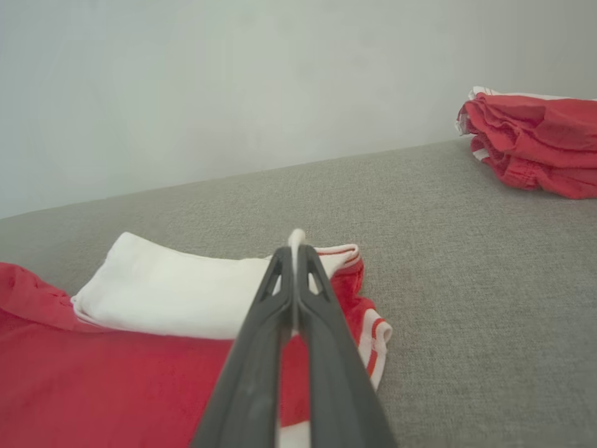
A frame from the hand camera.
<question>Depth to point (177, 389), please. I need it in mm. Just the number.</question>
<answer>155</answer>
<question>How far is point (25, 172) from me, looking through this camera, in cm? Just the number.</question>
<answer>66.3</answer>
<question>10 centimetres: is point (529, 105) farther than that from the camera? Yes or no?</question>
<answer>Yes.</answer>
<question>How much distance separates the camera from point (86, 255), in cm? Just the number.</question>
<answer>29.6</answer>
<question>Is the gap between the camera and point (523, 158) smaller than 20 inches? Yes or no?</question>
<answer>Yes.</answer>
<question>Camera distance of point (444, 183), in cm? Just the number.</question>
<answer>27.2</answer>
